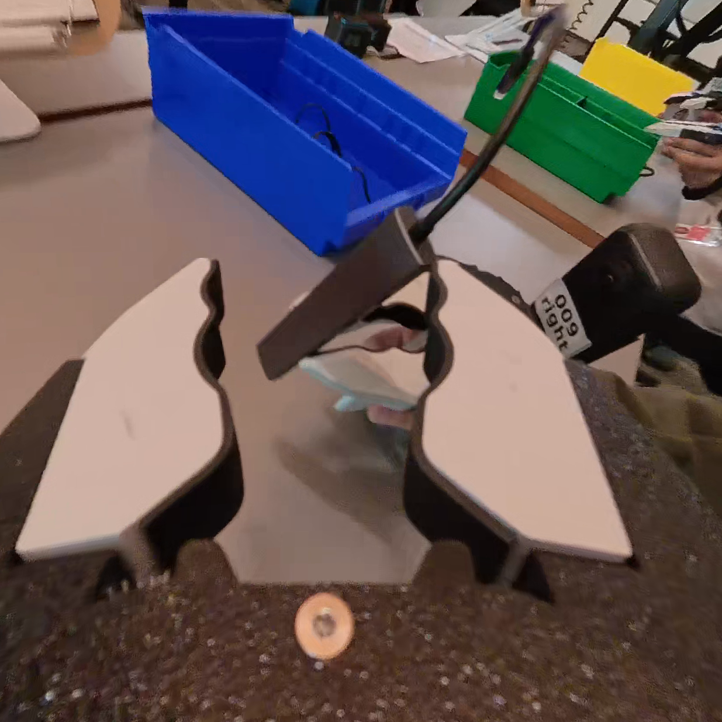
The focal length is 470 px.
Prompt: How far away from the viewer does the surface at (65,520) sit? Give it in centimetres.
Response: approximately 6.3 centimetres

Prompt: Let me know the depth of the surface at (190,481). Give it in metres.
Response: approximately 0.069 metres

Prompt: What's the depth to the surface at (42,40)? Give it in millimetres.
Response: approximately 305 millimetres

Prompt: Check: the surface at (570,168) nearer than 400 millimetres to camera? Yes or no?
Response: no

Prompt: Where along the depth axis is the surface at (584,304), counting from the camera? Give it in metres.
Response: approximately 0.245 metres

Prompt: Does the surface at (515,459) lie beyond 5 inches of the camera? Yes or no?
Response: no

